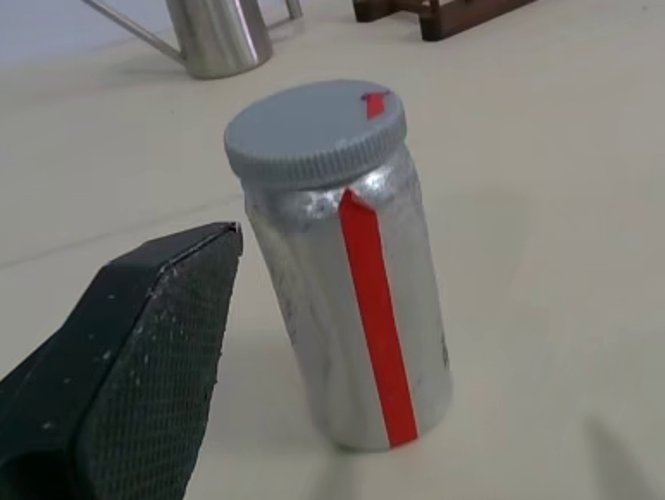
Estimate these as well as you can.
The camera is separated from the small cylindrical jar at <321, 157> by 0.161 m.
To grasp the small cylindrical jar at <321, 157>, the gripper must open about 0.043 m.
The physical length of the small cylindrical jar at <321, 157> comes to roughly 0.108 m.
